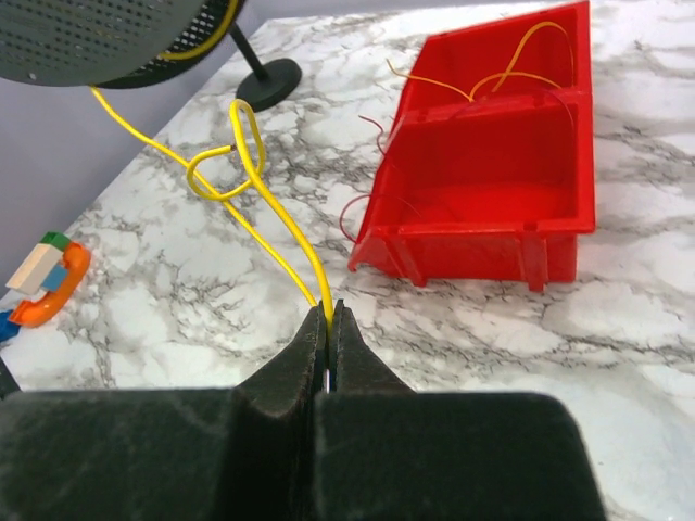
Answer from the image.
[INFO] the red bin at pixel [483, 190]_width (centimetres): 16
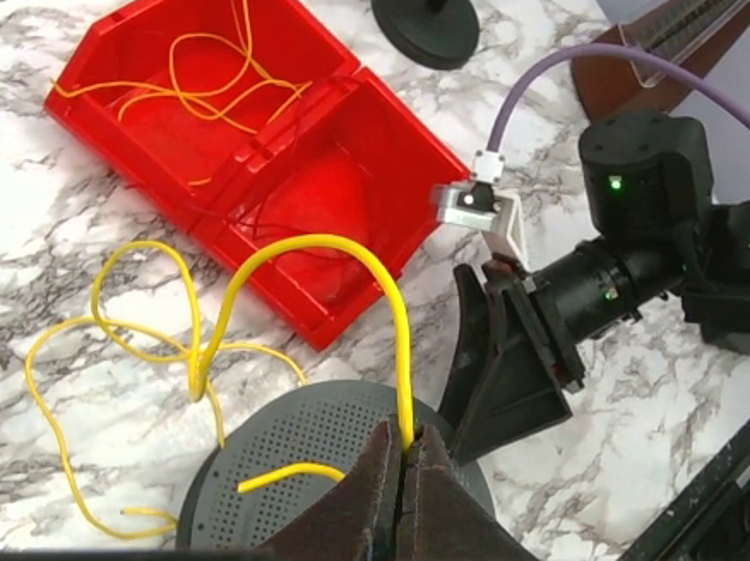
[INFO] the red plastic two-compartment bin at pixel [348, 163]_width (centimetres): 24
